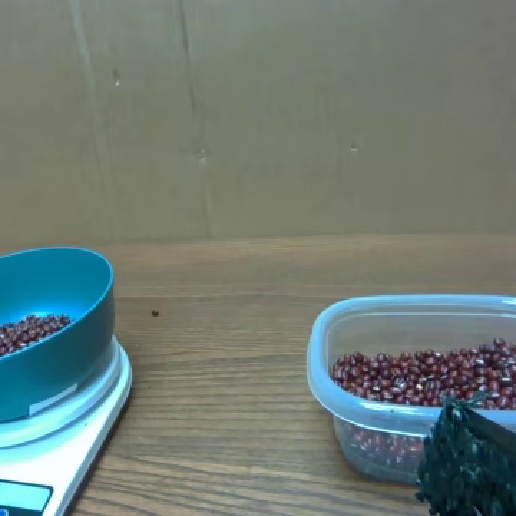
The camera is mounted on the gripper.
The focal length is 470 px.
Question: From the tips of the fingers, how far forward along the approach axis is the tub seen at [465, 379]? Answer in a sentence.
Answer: The fingertips would draw even with the tub seen at [465, 379] after a forward move of 17.2 centimeters.

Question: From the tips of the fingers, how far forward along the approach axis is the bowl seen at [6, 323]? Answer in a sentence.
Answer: The fingertips would draw even with the bowl seen at [6, 323] after a forward move of 27.8 centimeters.

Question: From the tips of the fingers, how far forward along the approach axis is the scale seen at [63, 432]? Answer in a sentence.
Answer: The fingertips would draw even with the scale seen at [63, 432] after a forward move of 16.8 centimeters.

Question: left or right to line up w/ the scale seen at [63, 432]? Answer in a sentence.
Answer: Aligning the TCP with the scale seen at [63, 432] requires a shift to the left.

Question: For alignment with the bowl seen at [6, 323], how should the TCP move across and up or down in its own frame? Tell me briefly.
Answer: The gripper should go 18.3 centimeters left and 15.5 centimeters down.

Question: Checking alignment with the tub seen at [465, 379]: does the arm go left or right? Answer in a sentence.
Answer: To line up with the tub seen at [465, 379], the gripper must shift right.

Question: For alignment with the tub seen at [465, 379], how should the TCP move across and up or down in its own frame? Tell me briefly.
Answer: Move 16.7 centimeters right and 12.9 centimeters down.

